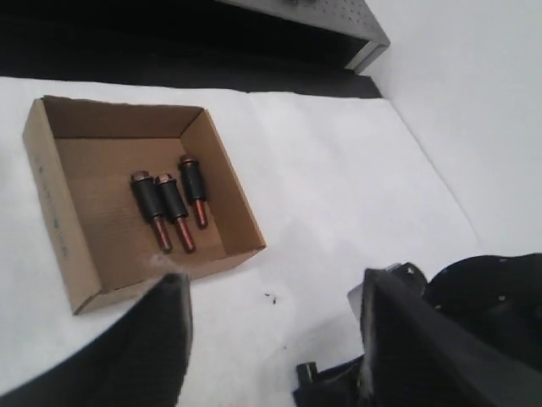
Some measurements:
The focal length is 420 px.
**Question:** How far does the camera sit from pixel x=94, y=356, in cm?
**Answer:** The camera is 7.6 cm from pixel x=94, y=356.

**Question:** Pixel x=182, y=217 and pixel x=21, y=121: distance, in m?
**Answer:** roughly 0.148 m

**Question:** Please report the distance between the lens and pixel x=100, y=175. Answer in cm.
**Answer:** Looks like 35.4 cm.

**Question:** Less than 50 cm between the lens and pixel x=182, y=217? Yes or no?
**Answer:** yes

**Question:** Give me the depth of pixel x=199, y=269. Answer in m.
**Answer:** 0.332 m.

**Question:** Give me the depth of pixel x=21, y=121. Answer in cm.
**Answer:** Somewhere near 33.6 cm.

